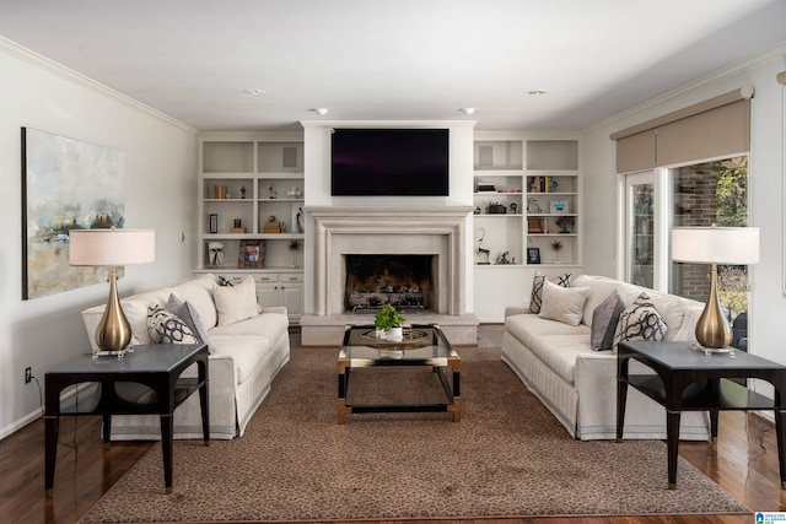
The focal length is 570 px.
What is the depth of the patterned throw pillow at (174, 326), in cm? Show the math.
Edges: (148, 336), (195, 337)
Physical size ≈ 29.1 cm
Size in the image = √((195 - 148)² + (337 - 336)²) = 47 px
Depth = focal length · physical size / size in the image = 570 · 29.1 / 47 = 352.9 cm
